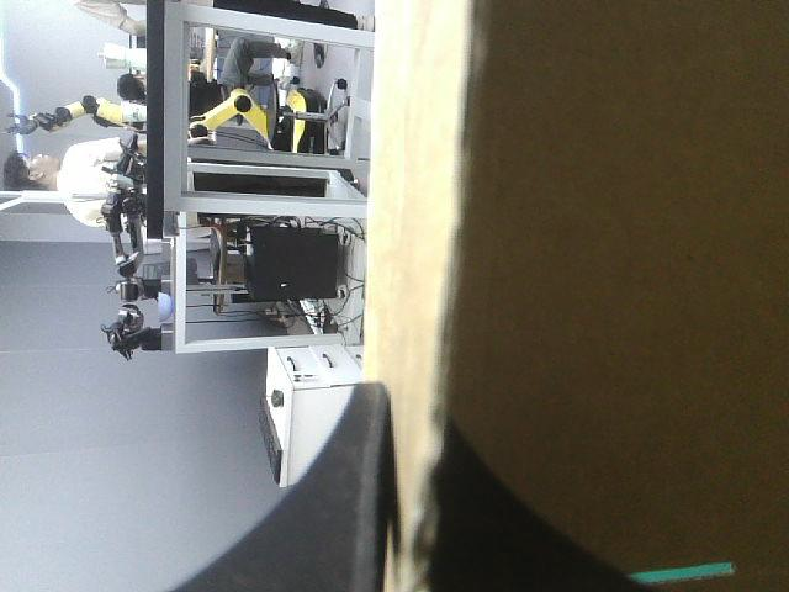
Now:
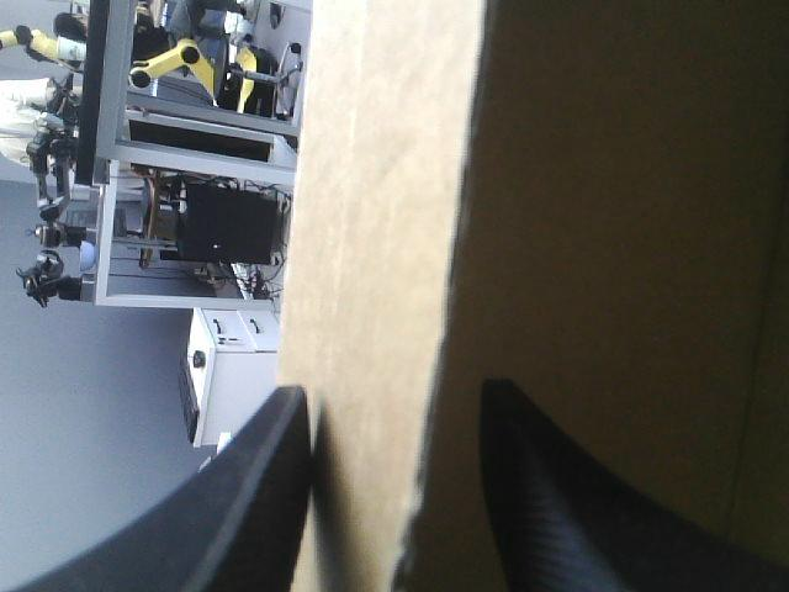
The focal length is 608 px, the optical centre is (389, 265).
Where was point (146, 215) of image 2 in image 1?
[215, 261]
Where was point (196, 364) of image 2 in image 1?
[275, 403]
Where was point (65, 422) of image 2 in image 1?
[157, 470]
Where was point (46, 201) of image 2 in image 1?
[122, 258]
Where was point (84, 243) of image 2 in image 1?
[161, 294]
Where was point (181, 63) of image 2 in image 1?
[235, 112]
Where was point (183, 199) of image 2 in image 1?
[248, 242]
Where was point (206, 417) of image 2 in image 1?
[289, 457]
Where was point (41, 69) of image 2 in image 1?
[108, 134]
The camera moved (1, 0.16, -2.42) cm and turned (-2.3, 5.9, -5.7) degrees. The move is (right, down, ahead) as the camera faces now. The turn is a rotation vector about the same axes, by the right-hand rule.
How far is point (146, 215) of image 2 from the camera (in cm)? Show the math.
In image 1: (215, 261)
Lens distortion: small
Corrected for the turn = (215, 261) rotated by (2.3, -5.9, 5.7) degrees = (147, 215)
Disparity in x = 147 − 146 = 1 px, too small to triangulate
Depth by eye ≈ 272.9 cm
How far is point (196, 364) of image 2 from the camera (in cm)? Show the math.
In image 1: (275, 403)
Lens distortion: small
Corrected for the turn = (275, 403) rotated by (2.3, -5.9, 5.7) degrees = (198, 366)
Disparity in x = 198 − 196 = 2 px, too small to triangulate
Depth by eye ≈ 249.4 cm
